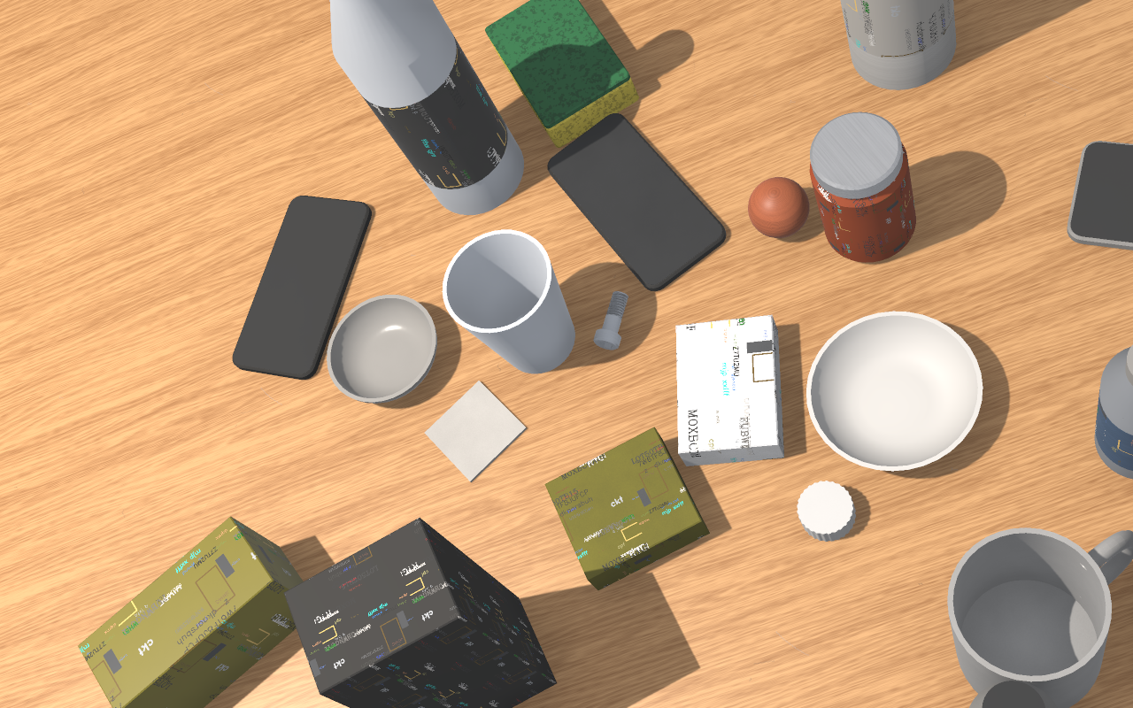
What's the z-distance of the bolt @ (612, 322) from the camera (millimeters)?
The bolt @ (612, 322) sits about 1008 mm away.
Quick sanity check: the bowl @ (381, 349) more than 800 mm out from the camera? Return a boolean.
true
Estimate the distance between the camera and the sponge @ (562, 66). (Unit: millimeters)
It's roughly 1088 mm from the lens.
